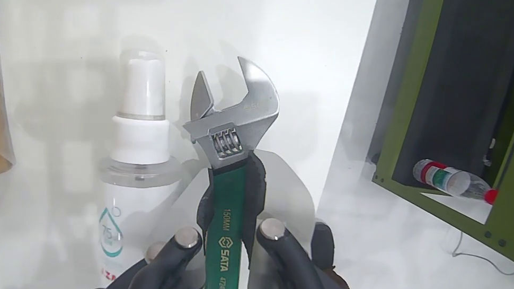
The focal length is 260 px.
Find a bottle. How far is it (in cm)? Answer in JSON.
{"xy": [452, 181], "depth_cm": 57.7}
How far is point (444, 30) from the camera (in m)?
0.568
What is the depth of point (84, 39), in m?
0.122
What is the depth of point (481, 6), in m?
0.560
